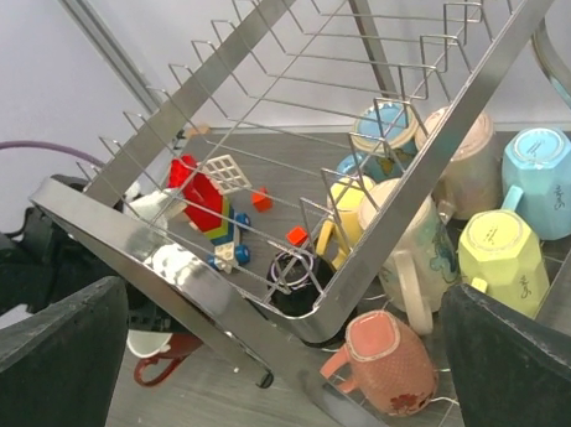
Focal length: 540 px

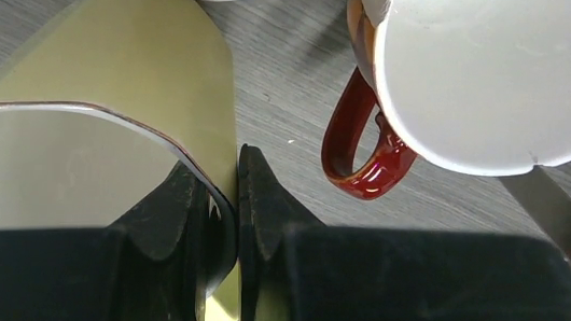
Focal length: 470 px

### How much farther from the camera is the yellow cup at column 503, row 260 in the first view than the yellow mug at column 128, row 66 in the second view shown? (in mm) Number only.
369

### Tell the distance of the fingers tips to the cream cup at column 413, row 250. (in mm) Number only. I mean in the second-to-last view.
392

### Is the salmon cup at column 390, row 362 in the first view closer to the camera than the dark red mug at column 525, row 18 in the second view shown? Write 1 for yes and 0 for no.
0

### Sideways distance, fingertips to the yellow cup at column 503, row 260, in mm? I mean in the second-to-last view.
194 right

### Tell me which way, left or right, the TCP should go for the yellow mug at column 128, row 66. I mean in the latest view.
left

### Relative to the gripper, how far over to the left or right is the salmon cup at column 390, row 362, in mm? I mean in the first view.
92 right

